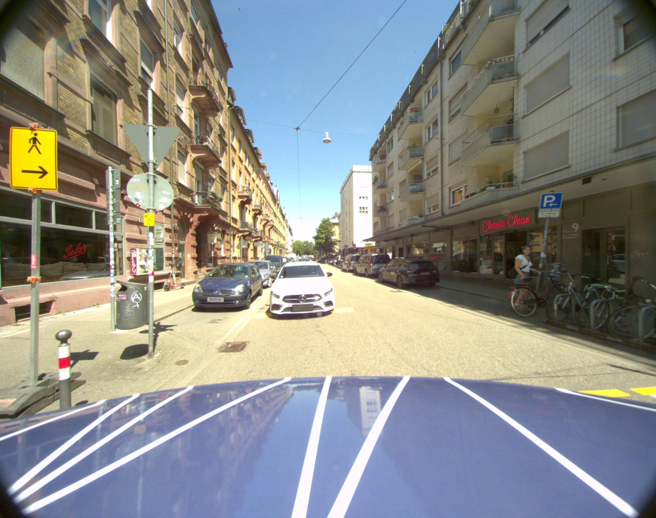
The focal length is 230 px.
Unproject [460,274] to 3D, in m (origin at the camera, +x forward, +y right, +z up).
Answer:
(14.71, 8.40, -0.85)

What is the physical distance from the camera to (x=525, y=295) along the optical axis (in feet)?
16.8

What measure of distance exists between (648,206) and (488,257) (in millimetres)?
6151

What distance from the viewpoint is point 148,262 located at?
9086mm

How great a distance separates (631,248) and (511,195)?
4.06m

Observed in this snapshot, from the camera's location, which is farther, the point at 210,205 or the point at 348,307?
the point at 210,205

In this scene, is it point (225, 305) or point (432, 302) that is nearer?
point (225, 305)

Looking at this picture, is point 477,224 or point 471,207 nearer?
point 471,207

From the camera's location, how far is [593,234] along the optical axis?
7.91 meters

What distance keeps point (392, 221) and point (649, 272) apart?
64.3 ft

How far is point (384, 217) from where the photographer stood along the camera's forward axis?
27.9 m

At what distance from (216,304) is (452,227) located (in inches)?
588

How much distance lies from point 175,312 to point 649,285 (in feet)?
45.7

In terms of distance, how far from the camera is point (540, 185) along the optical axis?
9.20 meters

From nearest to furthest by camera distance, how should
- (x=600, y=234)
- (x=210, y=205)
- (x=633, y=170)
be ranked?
(x=633, y=170)
(x=600, y=234)
(x=210, y=205)

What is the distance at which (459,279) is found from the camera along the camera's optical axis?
1392 cm

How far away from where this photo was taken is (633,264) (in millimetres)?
8200

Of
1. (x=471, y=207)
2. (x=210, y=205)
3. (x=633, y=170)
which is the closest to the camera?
(x=633, y=170)

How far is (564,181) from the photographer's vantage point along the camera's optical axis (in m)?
8.36

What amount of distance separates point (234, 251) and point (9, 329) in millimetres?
15754

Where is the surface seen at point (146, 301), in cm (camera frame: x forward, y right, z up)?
(871, -691, -149)

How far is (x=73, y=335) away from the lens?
16.1ft

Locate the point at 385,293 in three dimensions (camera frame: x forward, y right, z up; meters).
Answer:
(10.65, 2.60, -1.47)
